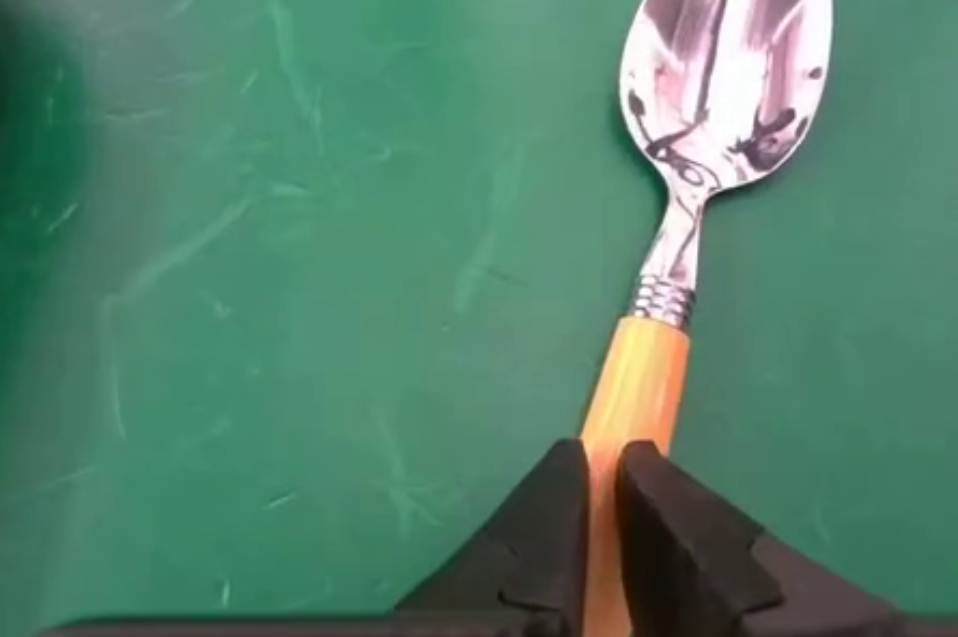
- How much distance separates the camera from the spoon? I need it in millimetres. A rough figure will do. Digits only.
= 133
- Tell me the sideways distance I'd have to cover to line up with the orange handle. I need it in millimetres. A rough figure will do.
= right by 5
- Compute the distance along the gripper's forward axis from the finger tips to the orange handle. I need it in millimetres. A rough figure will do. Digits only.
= 6
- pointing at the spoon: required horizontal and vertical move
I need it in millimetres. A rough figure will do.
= right by 26 / up by 66
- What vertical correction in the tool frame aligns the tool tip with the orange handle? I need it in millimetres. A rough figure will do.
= up by 9
